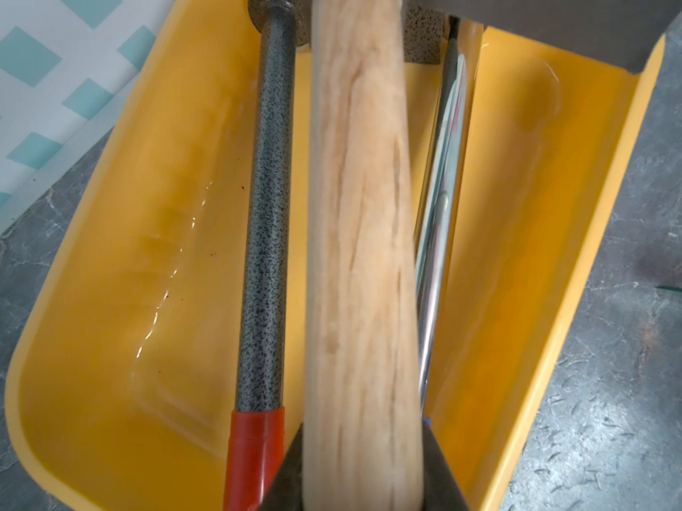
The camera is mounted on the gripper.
Question: Report the depth value at the surface at (352, 6).
1) 8.1 cm 2) 3.9 cm
Answer: 1

Question: Report the depth value at the surface at (28, 172).
1) 61.1 cm 2) 29.5 cm
Answer: 2

Question: Report the depth value at the surface at (455, 496).
1) 3.5 cm 2) 13.4 cm 3) 6.8 cm
Answer: 3

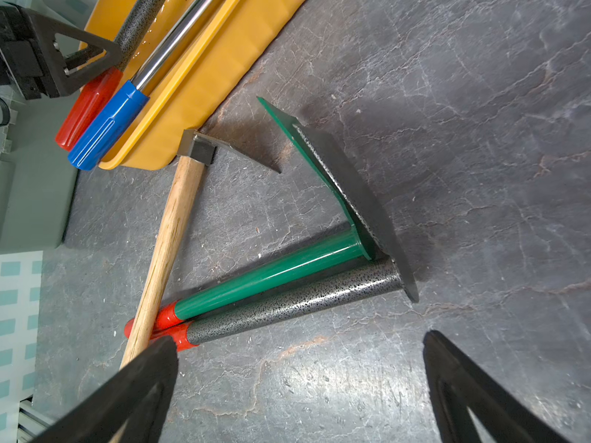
Question: Report the depth value at the surface at (349, 427).
1) 65.3 cm 2) 11.2 cm 3) 36.3 cm 4) 20.1 cm
Answer: 4

Question: Report the depth value at the surface at (46, 50).
1) 12.5 cm 2) 23.4 cm
Answer: 2

Question: Report the depth value at the surface at (179, 402).
1) 8.3 cm 2) 30.2 cm 3) 15.8 cm
Answer: 2

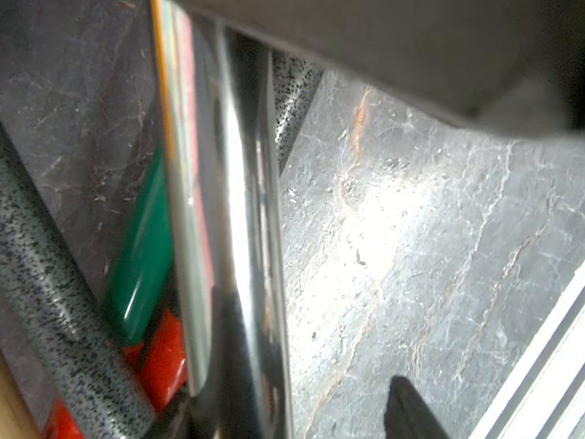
Question: Report the depth value at the surface at (503, 378).
1) 21.0 cm 2) 13.7 cm 3) 32.2 cm 4) 9.0 cm
Answer: 1

Question: Report the depth value at the surface at (350, 182).
1) 17.9 cm 2) 30.2 cm
Answer: 1

Question: Report the depth value at the surface at (474, 354).
1) 20.5 cm 2) 44.7 cm
Answer: 1

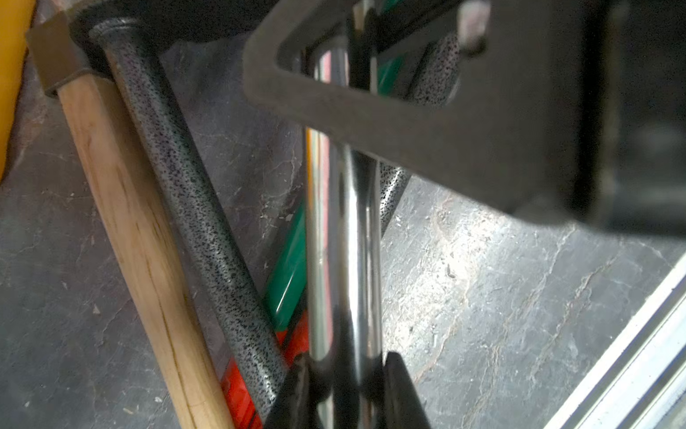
Question: Report the depth value at the surface at (191, 226).
1) 14.8 cm 2) 29.7 cm
Answer: 1

Question: Report the depth value at the surface at (245, 324).
1) 23.9 cm 2) 14.7 cm
Answer: 2

Question: Report the depth value at the surface at (152, 372).
1) 4.4 cm 2) 19.7 cm 3) 9.3 cm 4) 41.7 cm
Answer: 2

